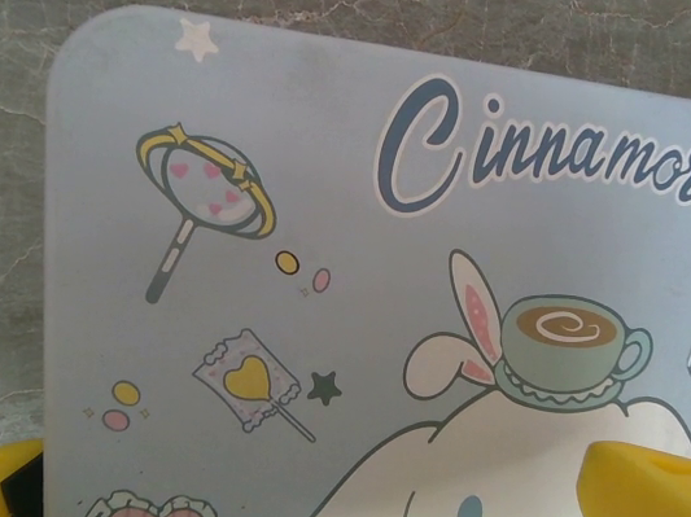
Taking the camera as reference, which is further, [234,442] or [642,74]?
[642,74]

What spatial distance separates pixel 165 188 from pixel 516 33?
5.85 inches

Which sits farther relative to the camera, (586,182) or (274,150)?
(586,182)

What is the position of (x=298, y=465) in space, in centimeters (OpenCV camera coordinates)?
(-0.9, 3.8, 9.3)

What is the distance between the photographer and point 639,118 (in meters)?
0.114

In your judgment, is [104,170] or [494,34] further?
[494,34]

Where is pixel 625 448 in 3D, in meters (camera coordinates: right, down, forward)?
(0.047, 0.032, 0.086)

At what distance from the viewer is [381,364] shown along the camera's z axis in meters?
0.097

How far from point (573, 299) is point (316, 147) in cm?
6.5

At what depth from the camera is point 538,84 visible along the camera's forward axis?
10.5cm

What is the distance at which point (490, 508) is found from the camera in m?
0.106

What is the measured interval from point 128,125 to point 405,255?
54 millimetres

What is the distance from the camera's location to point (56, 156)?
7.7 cm

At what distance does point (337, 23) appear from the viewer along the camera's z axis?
0.523 feet

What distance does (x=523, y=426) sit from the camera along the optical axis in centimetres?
10.9

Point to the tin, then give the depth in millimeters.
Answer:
(298, 223), 91 millimeters

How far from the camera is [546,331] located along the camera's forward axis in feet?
0.361
